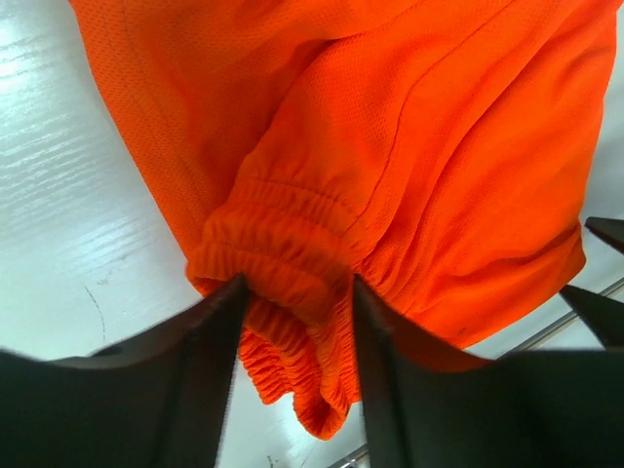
**Order the point at <131, 67> and the point at <520, 302> by distance to the camera: which is closest? Tell me briefly.**
The point at <131, 67>, it seems.

**Distance of the point at <7, 285> from the lens (centimetres)? Tell me briefly.**
About 16.2 centimeters from the camera.

**The point at <52, 445> or the point at <302, 174>, which one's closer? Answer in a sentence.**
The nearer one is the point at <52, 445>.

**In this picture, how far from the camera is the point at <384, 193> (centimetres)? Tell me briefly.**
About 17.7 centimeters.

**What distance is there between the point at <520, 302> and the point at <464, 172> (centimetres)? Tell me briefly.**
About 13.2 centimeters, straight-line.

**the depth at the point at <464, 172> (centimetres)? Answer in a sentence.**
I'd say 20.9 centimeters.

